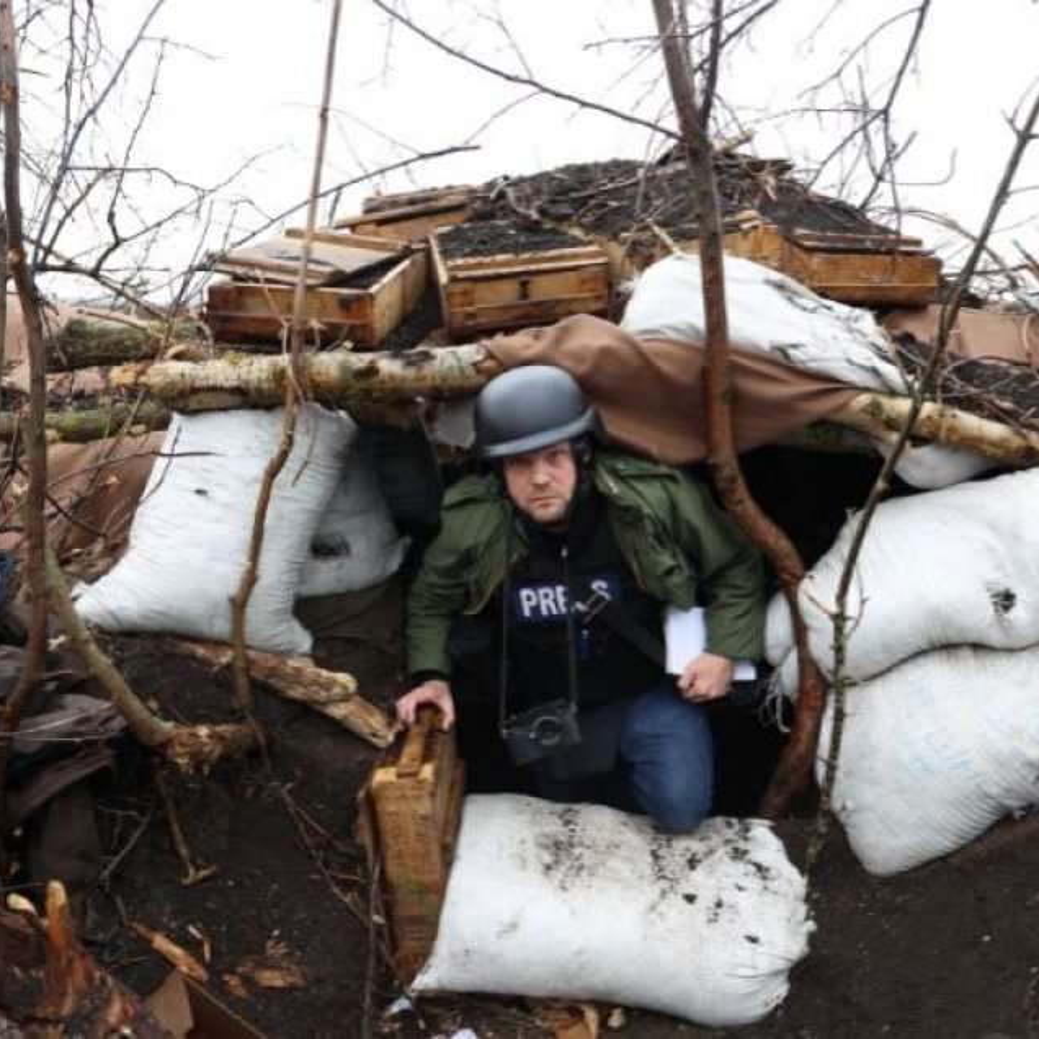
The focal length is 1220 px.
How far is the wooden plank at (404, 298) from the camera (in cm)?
372.9
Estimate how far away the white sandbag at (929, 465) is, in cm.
322.5
